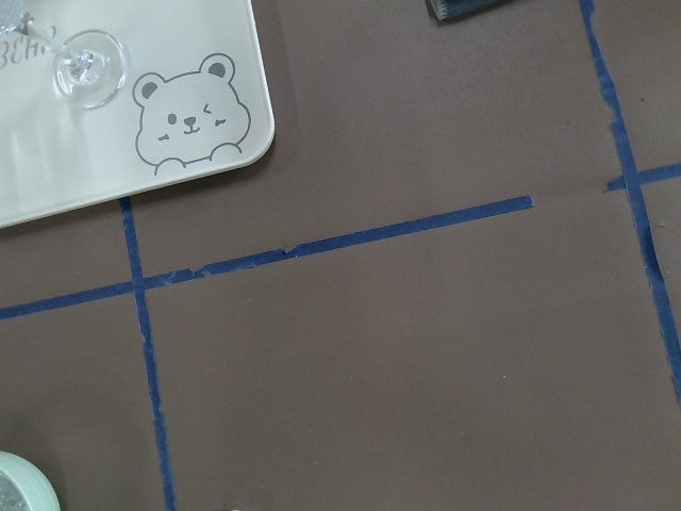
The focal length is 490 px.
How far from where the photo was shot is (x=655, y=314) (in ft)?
1.165

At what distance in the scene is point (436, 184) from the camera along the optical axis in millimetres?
385

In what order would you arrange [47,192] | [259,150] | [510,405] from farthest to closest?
[47,192]
[259,150]
[510,405]

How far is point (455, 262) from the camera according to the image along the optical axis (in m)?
0.379

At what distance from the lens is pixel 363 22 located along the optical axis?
1.325ft

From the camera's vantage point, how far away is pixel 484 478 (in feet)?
1.195

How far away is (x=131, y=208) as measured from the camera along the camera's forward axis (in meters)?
0.422

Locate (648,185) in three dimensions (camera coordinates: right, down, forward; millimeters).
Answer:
(226, -50, 362)

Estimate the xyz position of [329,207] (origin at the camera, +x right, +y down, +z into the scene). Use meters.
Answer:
(-0.010, -0.038, 0.397)

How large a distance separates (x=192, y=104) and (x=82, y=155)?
4.27 inches

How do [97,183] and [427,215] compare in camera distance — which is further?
[97,183]

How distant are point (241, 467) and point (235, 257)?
0.168 m

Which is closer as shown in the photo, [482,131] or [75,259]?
[482,131]

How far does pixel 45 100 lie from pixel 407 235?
0.345 metres

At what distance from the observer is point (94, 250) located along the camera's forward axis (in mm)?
424

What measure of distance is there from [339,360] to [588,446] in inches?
7.53

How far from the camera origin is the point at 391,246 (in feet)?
1.270

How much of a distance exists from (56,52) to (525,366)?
479mm

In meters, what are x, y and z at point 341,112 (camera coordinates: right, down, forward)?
(-0.001, -0.115, 0.401)

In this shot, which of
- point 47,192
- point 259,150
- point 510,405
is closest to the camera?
point 510,405

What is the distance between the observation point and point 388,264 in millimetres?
386

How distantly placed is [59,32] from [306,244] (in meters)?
0.302
